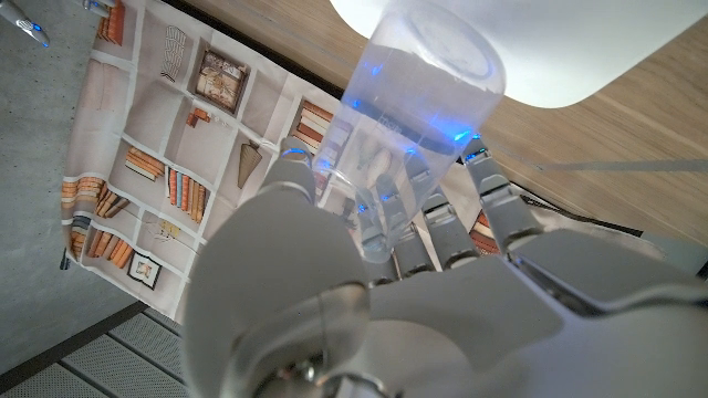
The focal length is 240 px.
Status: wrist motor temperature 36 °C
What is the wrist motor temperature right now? The wrist motor temperature is 36 °C.
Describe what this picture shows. A grey robot hand with blue lights on its fingers holds a clear plastic cup, with a bookshelf-print fabric and a wood-grain surface behind it.
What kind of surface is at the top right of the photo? It is a wood-grain surface with a smooth white object on it.
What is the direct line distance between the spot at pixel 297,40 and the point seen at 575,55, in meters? Roughly 0.462m in a straight line.
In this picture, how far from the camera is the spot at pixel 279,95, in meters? 0.668m, roughly.
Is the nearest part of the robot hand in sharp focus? No, it's somewhat blurry.
